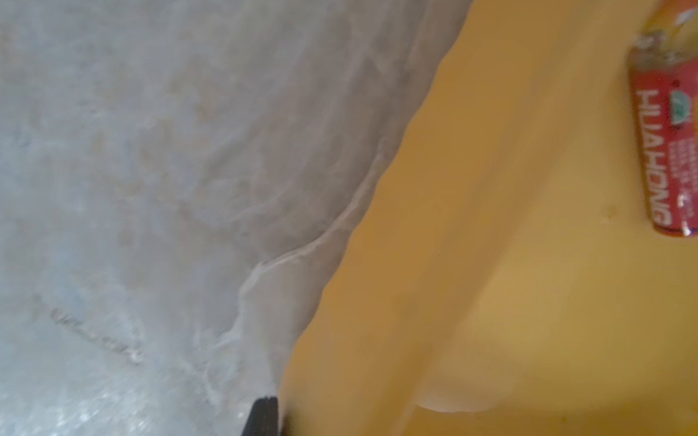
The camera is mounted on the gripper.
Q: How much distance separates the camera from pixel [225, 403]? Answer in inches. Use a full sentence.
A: The depth of pixel [225, 403] is 4.8in.
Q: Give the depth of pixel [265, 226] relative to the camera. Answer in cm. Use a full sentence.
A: The distance between the lens and pixel [265, 226] is 11.0cm.
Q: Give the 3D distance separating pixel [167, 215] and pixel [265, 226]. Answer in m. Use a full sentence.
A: Taking depth into account, pixel [167, 215] and pixel [265, 226] are 0.027m apart.
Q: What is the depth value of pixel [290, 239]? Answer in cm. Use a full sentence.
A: The estimated depth of pixel [290, 239] from the camera is 11.3cm.
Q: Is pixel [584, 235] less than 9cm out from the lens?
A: No.
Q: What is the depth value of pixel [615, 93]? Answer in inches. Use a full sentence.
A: From the lens, pixel [615, 93] is about 5.1in away.
